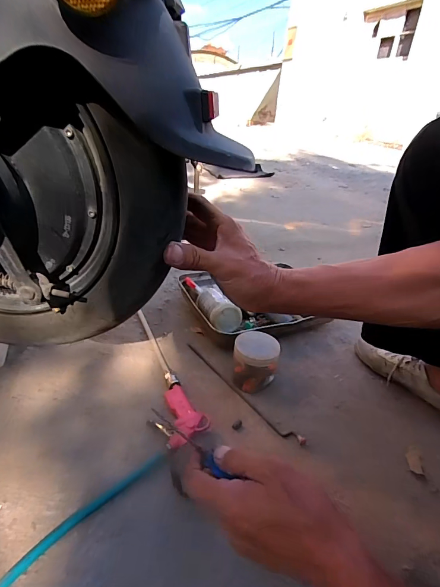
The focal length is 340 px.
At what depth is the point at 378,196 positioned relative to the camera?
2.244 meters

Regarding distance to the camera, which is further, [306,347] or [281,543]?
[306,347]

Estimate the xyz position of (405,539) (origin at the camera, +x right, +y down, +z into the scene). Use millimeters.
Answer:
(234, 310, 431)

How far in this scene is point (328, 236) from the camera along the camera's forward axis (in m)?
1.427

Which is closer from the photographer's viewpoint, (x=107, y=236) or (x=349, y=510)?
(x=107, y=236)

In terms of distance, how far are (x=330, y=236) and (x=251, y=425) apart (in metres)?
1.053

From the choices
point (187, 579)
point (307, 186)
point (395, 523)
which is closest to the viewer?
point (187, 579)

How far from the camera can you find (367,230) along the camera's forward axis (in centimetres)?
155.2

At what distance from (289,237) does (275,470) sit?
3.807 feet

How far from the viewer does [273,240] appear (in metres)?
1.310

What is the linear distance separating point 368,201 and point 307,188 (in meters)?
0.398

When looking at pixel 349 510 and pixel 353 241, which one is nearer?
pixel 349 510

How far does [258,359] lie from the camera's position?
0.596 meters

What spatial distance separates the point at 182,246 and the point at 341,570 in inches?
10.74

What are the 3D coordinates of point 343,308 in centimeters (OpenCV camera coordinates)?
(12.7, 1.5, 35.0)

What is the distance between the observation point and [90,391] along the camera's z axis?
1.919ft

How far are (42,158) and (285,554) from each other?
0.364 metres

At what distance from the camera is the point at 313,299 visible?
1.144 feet

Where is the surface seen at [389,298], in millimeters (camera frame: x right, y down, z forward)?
(168, 5, 338)

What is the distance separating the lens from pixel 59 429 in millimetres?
518

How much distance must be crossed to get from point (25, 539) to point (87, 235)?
350 mm

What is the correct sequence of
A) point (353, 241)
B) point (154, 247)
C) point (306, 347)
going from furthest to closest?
1. point (353, 241)
2. point (306, 347)
3. point (154, 247)

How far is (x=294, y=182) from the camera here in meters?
2.414
